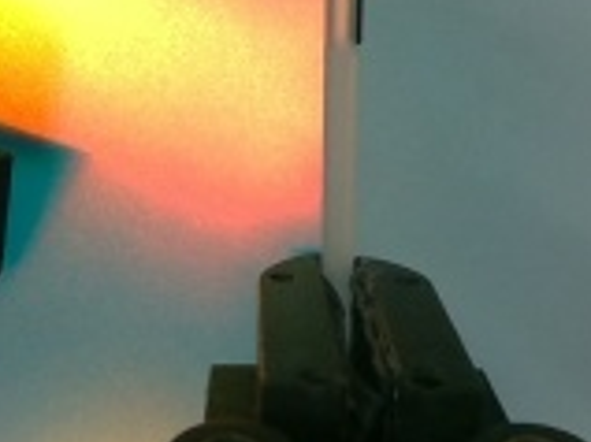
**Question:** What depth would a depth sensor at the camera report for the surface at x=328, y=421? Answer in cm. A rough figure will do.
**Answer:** 8 cm

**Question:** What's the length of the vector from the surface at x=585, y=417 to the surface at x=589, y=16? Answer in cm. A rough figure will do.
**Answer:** 9 cm

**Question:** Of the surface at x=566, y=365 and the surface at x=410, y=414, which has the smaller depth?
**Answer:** the surface at x=410, y=414

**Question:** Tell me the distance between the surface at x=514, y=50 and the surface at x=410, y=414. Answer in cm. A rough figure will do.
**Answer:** 14 cm

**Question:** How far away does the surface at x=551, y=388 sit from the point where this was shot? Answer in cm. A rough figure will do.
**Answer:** 18 cm

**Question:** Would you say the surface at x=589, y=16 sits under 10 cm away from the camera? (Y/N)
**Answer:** N

